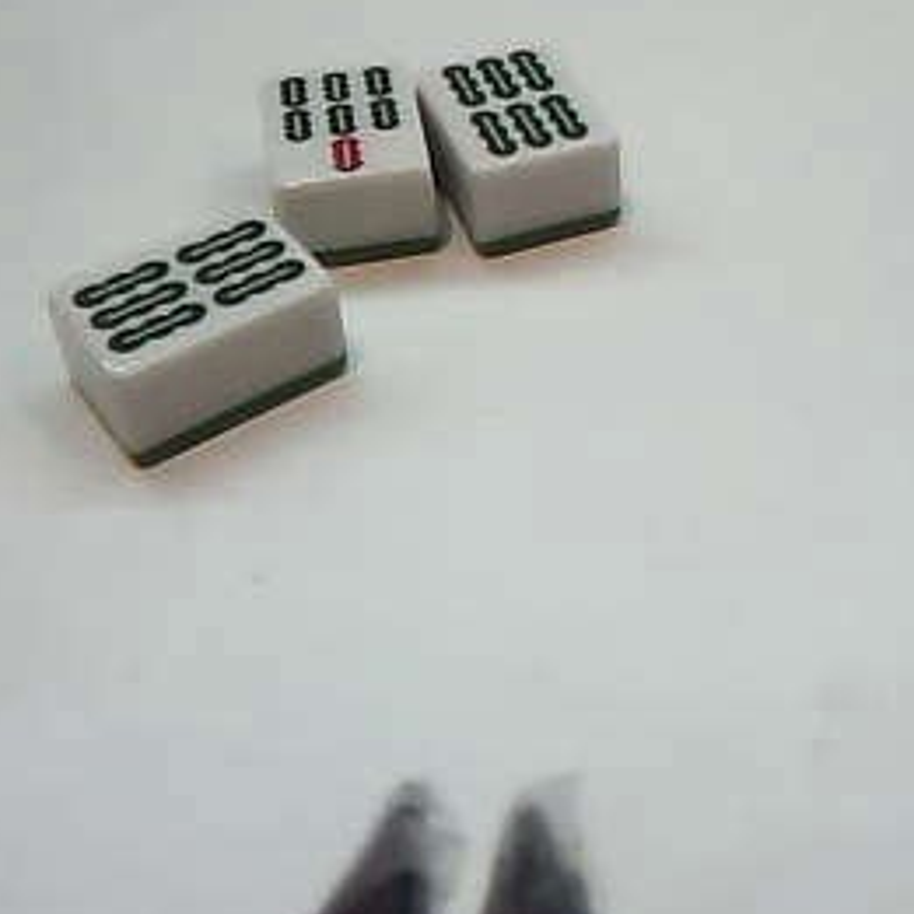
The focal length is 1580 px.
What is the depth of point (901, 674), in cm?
24.7
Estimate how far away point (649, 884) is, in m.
0.220
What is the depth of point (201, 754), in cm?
24.0
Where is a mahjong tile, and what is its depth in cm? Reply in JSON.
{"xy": [204, 330], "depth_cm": 28.5}
